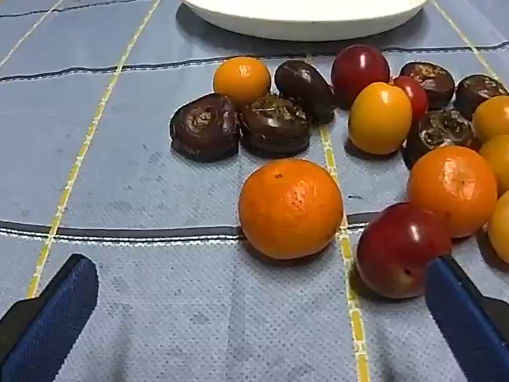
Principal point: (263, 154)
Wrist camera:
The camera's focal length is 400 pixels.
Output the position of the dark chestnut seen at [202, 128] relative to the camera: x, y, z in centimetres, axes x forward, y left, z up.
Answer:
22.7, 3.3, 1.1
